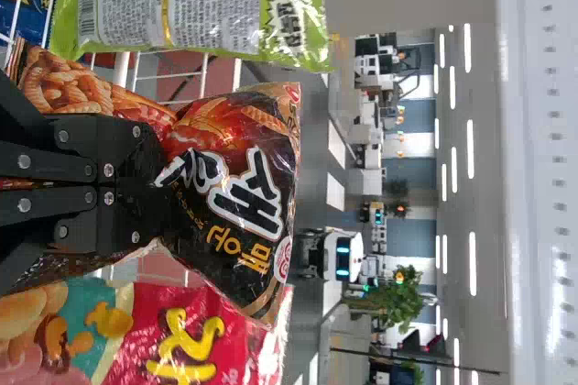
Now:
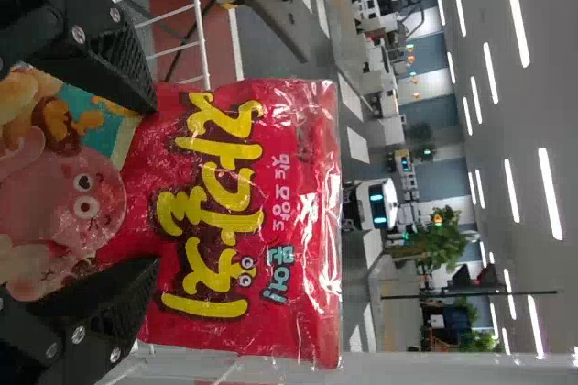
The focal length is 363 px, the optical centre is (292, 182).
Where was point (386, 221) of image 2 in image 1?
[348, 274]
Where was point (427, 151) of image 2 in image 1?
[400, 208]
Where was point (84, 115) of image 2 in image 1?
[77, 338]
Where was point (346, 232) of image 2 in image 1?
[307, 278]
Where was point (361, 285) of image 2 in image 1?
[312, 332]
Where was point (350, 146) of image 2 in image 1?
[327, 192]
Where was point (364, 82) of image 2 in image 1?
[352, 132]
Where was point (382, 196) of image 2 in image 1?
[348, 250]
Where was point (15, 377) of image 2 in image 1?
on the gripper
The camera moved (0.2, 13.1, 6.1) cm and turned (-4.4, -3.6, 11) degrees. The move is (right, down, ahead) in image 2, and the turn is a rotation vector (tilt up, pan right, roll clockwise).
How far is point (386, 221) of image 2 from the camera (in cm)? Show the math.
Match in image 1: (348, 274)
Lens distortion: small
Corrected for the turn = (348, 274) rotated by (4.4, 3.6, -11) degrees = (384, 232)
Disparity in y = 232 − 221 = 11 px
Pixels from centre = 232 − 182 = 50 px
Depth = (focal length × move down − pixels from centre × move ahead) ÷ disparity = (363 × 13.1 − 50 × 6.1) ÷ 11 = (4755.3 − 305) ÷ 11 = 4450.3 ÷ 11 = 404.6 cm
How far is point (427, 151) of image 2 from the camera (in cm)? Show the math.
Match in image 1: (400, 208)
Lens distortion: small
Corrected for the turn = (400, 208) rotated by (4.4, 3.6, -11) degrees = (426, 157)
Disparity in y = 157 − 151 = 6 px, too small to triangulate
Estimated depth ≈ 765.5 cm
